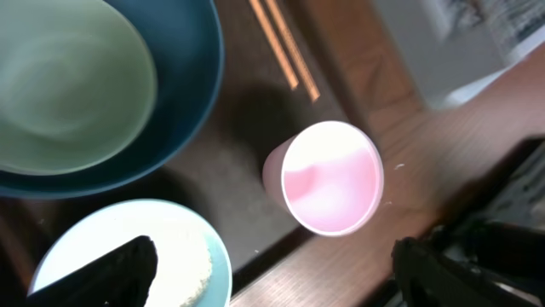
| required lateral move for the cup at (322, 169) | Right. |
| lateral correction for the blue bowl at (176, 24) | Left by 78 millimeters. |
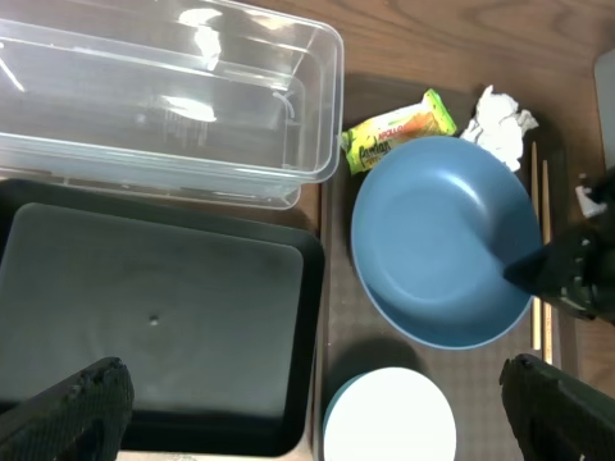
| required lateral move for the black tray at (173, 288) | Left. |
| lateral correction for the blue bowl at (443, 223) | Right by 134 millimeters. |
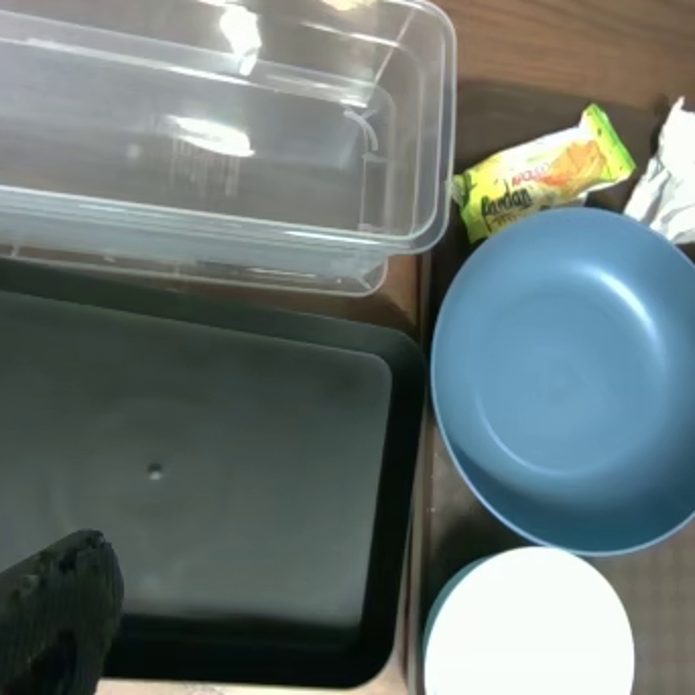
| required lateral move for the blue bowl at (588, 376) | Right. |
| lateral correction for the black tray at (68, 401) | Left by 181 millimeters. |
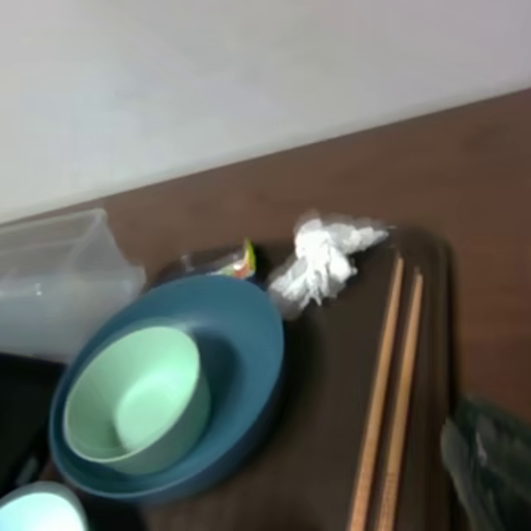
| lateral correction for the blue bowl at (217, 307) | Right by 9 millimeters. |
